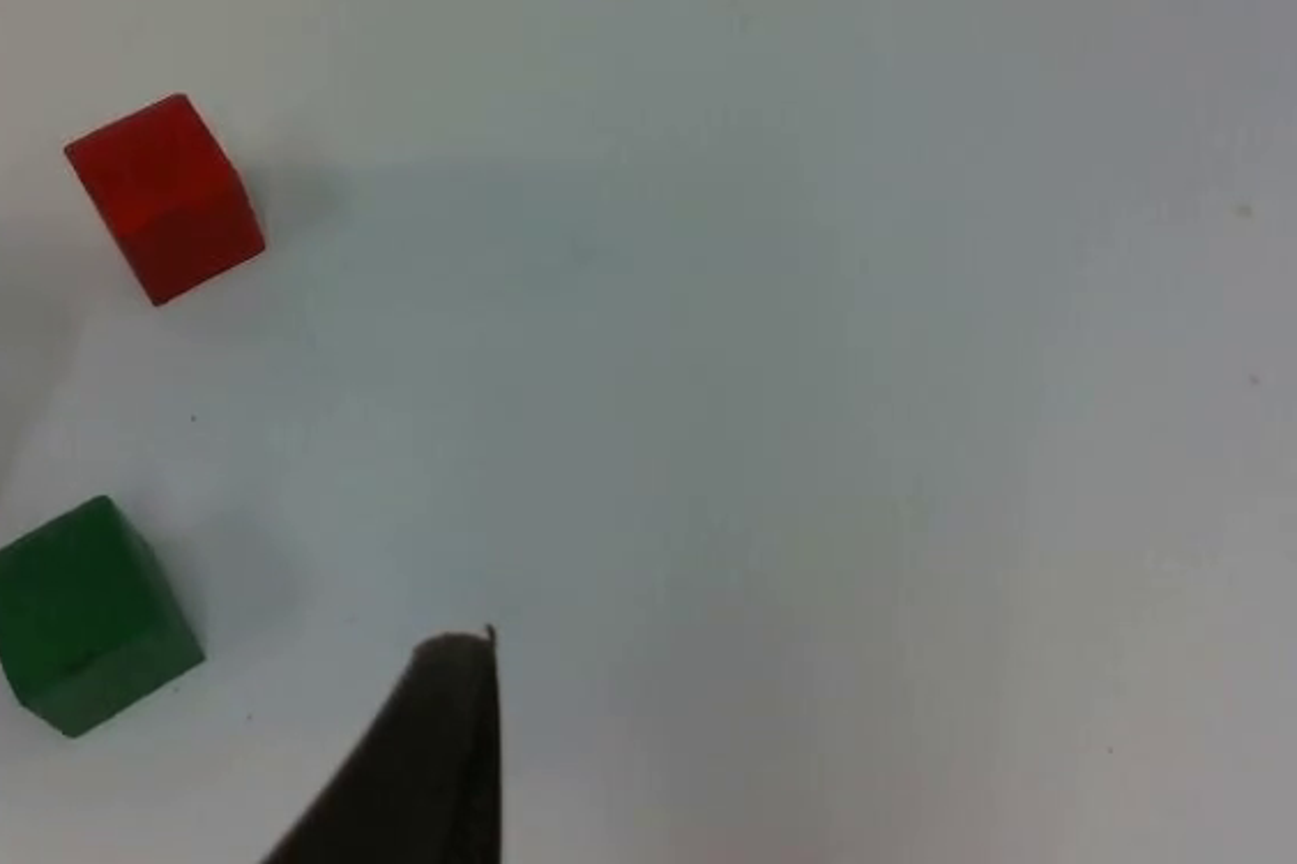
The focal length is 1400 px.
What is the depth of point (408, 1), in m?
0.61
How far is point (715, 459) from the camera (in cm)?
50.5
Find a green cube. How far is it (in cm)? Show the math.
Pixel: (81, 614)
Edges: (33, 530), (130, 705)
Size in pixels = sqrt((130 - 33)^2 + (705 - 530)^2) = 200 px
Real size ≈ 6.7 cm
Distance from the camera = focal length * real size / size in pixels = 1400 * 6.7 / 200 = 46.9 cm
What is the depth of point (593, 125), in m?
0.58
